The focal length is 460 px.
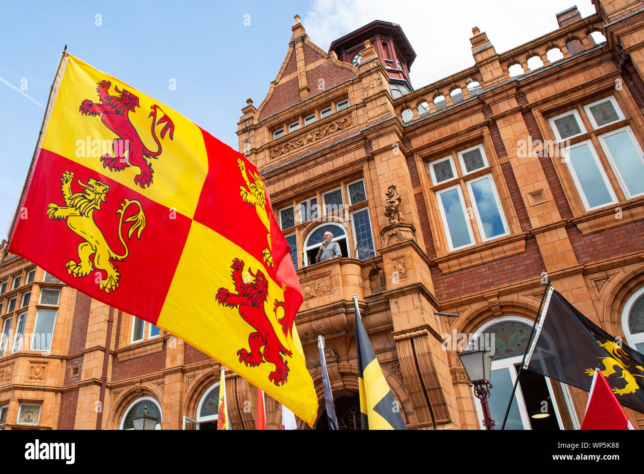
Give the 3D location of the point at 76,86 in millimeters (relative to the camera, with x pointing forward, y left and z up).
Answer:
(4512, 2402, 1471)

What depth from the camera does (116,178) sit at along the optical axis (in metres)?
4.36

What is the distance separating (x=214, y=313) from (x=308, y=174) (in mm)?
9219

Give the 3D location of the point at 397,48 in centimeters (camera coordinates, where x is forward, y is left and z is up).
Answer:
(2844, -466, 1159)

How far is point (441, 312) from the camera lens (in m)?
10.1

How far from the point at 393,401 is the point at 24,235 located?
5142 mm

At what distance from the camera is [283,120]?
14953 mm

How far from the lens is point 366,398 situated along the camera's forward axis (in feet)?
22.1

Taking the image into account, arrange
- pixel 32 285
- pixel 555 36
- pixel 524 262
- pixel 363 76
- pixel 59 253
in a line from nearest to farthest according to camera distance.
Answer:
pixel 59 253, pixel 524 262, pixel 555 36, pixel 363 76, pixel 32 285

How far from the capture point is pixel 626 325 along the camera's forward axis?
332 inches

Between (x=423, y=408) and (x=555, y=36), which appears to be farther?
(x=555, y=36)

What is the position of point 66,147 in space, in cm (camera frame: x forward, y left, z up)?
(418, 232, 81)

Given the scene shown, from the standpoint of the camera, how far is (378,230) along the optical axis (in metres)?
11.4

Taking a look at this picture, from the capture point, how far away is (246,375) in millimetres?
4074

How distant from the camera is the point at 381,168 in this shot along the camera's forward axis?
465 inches

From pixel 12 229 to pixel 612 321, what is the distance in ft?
30.3

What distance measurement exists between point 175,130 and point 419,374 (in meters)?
6.22

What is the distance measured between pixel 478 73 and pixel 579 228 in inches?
206

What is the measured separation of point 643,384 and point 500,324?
334 cm

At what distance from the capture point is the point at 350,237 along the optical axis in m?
12.0

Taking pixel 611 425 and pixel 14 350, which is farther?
pixel 14 350

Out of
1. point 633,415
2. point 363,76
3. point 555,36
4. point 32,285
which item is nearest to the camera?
point 633,415

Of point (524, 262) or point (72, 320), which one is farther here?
point (72, 320)
